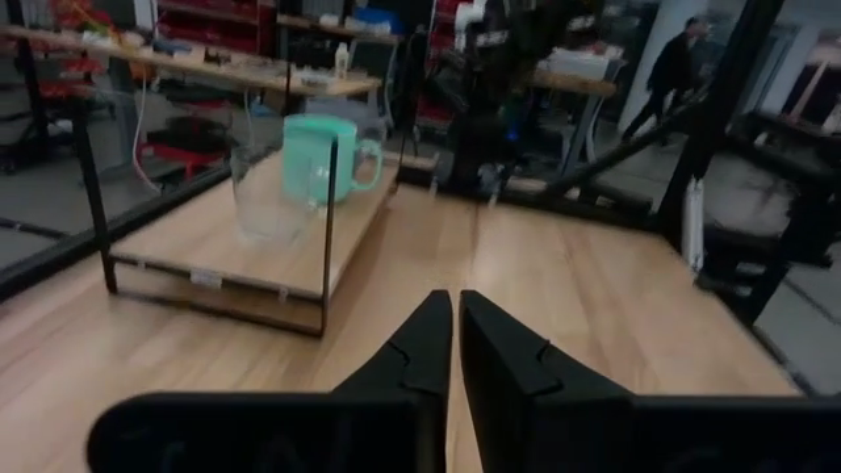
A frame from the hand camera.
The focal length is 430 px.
> Give the straight-line distance between the cyan mug and the tool tip. Use cm.
about 41.8 centimeters
